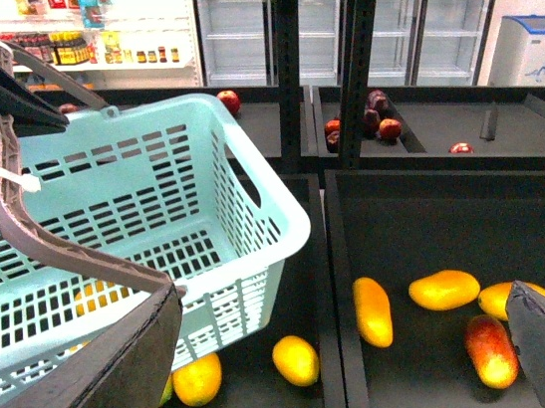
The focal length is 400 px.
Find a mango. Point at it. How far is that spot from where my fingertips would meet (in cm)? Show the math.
Where the fingertips would meet: pixel (332, 292), depth ≈ 10.0 cm
Mango: pixel (490, 351), depth ≈ 55.9 cm
Forward = object depth - fingertip depth = 55.9 - 10.0 = 45.9 cm
Right of the fingertips ≈ 26.0 cm
Down from the fingertips ≈ 18.8 cm
Straight-line distance = √(forward² + right² + down²) = √(45.9² + 26.0² + 18.8²) = 56.0 cm
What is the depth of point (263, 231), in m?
0.43
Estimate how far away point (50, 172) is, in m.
0.46
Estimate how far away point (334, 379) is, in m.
0.52
